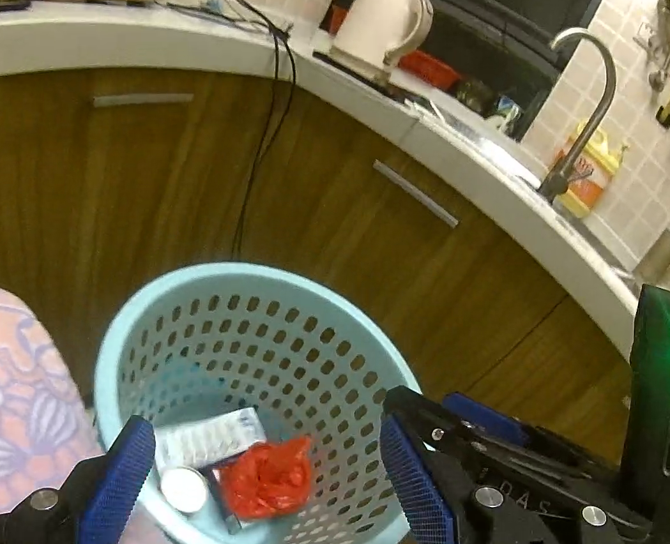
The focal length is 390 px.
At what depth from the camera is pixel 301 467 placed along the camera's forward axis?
0.376 meters

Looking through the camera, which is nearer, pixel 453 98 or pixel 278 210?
pixel 278 210

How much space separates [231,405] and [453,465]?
402 millimetres

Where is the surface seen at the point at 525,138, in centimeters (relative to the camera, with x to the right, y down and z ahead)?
(50.5, -35.5, 89.8)

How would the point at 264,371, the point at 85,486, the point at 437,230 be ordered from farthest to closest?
the point at 437,230 > the point at 264,371 > the point at 85,486

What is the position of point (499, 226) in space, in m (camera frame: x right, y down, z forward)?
(0.215, -0.063, 0.480)

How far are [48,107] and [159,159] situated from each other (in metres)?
0.193

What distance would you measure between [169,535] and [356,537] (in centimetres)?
13.4

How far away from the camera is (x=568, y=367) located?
0.477 metres

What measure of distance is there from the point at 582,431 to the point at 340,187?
533 mm

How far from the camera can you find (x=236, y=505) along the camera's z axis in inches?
13.65

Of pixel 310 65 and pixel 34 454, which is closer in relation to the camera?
pixel 34 454

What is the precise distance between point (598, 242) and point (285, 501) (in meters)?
0.860

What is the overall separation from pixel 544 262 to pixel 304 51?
0.447 m

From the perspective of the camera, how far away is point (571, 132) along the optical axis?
82.7 centimetres

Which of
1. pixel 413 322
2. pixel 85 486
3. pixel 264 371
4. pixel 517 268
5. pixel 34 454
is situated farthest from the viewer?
pixel 413 322

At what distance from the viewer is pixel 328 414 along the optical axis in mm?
399

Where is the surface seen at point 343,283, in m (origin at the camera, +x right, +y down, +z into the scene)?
(0.013, 0.019, 0.632)

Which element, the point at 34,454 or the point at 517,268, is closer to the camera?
the point at 34,454

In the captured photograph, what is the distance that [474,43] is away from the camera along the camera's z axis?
36.19 inches

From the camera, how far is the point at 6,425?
0.113 metres

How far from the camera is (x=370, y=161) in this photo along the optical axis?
54.7cm

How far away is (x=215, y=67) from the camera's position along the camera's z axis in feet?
1.402
